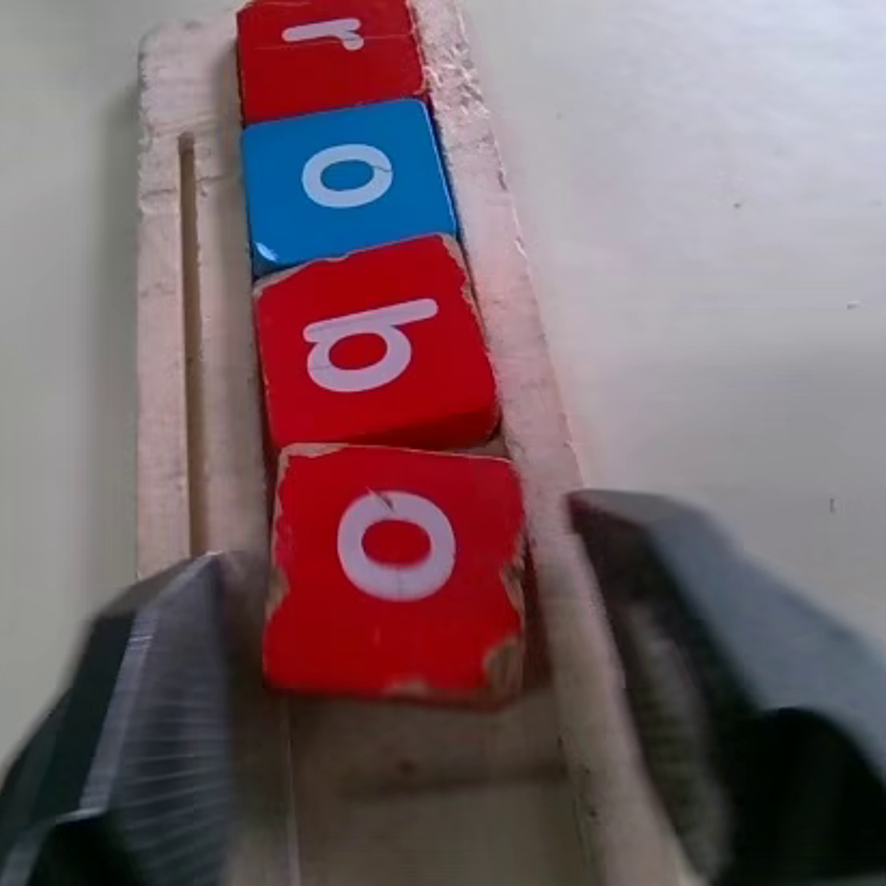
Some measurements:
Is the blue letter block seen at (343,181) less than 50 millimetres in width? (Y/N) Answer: Y.
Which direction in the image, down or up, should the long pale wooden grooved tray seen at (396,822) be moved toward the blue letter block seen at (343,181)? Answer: Up.
